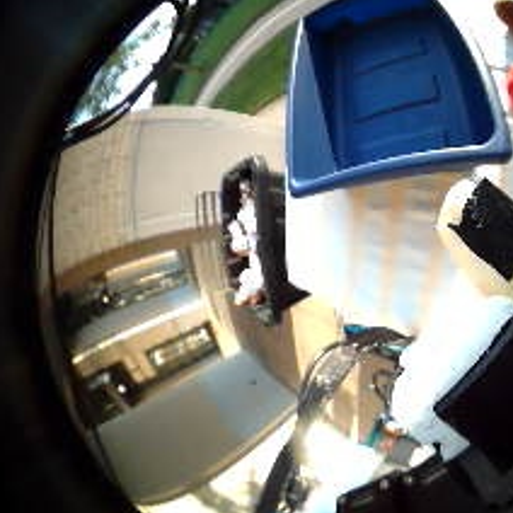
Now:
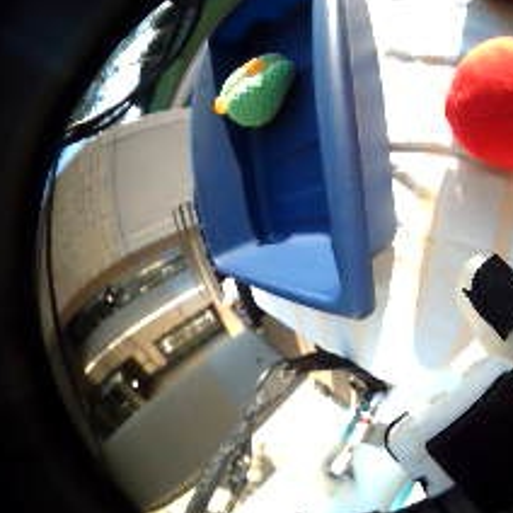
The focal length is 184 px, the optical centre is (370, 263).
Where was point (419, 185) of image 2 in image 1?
hidden
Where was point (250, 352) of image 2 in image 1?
[245, 373]
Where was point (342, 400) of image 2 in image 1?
[342, 429]
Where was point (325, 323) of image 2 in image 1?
[390, 277]
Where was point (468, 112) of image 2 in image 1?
out of view
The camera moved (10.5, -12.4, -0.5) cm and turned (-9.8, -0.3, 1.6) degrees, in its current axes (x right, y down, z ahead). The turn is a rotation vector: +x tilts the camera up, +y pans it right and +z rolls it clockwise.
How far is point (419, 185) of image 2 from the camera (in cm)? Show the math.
Same point in image 1: hidden, so can't triangulate
Estimated depth: about 14.0 cm
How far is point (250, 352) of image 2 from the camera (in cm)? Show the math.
Same point in image 1: (245, 373)
Lens distortion: too large to triangulate
Estimated depth: about 314.3 cm
